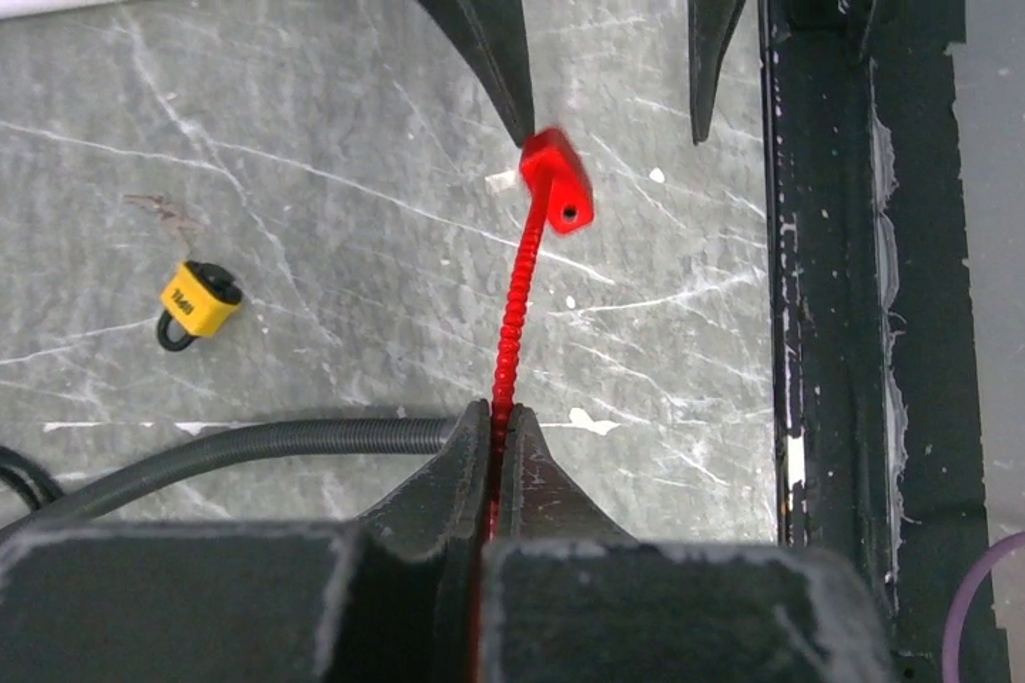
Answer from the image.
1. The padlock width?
Around 47 millimeters, I'd say.
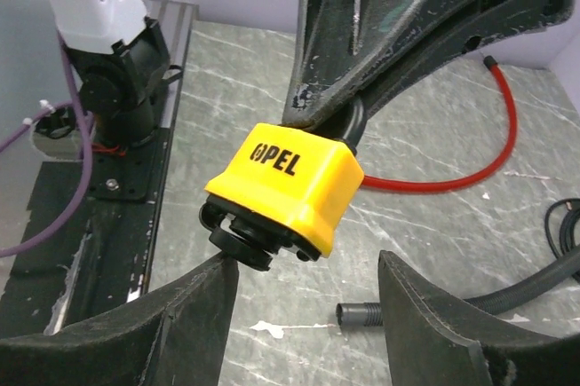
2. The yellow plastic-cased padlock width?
Around 44 millimeters, I'd say.
